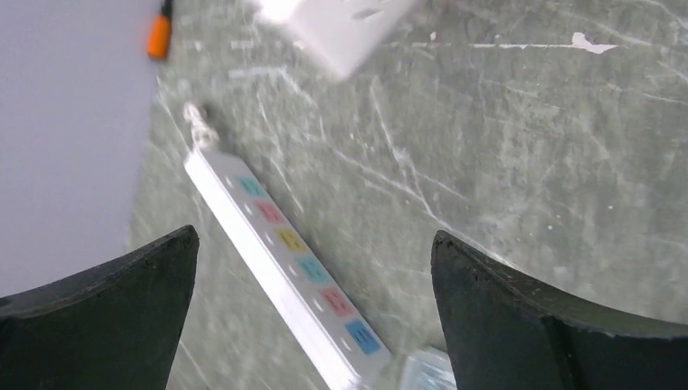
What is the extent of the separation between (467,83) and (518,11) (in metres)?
0.073

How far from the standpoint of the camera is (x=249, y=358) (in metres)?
0.480

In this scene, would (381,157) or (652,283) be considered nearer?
(652,283)

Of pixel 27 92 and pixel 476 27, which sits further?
pixel 27 92

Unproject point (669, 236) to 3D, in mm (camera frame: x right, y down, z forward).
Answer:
(234, 30, 288)

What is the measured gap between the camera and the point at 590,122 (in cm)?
31.6

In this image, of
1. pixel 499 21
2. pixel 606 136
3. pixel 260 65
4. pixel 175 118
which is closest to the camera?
pixel 606 136

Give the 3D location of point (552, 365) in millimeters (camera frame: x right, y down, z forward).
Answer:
(36, 30, 70)

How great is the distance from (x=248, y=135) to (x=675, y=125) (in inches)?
16.72

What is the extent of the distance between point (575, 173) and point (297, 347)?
331 mm

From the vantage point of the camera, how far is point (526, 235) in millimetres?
334

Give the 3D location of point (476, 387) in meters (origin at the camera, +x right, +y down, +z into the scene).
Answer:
(0.035, 0.051, 0.105)

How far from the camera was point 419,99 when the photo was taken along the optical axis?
15.34 inches

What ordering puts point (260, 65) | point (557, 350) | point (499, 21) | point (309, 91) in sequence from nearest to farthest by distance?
point (557, 350) < point (499, 21) < point (309, 91) < point (260, 65)

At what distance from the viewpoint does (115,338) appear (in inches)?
3.55

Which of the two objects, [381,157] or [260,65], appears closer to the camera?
[381,157]

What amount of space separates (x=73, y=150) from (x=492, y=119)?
0.553 m

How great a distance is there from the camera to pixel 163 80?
0.607 m

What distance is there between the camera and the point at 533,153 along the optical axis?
336 mm

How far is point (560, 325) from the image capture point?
0.224 ft

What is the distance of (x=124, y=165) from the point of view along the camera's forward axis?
60.9 centimetres

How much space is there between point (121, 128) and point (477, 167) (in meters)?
0.527

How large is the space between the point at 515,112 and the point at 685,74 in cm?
11.4
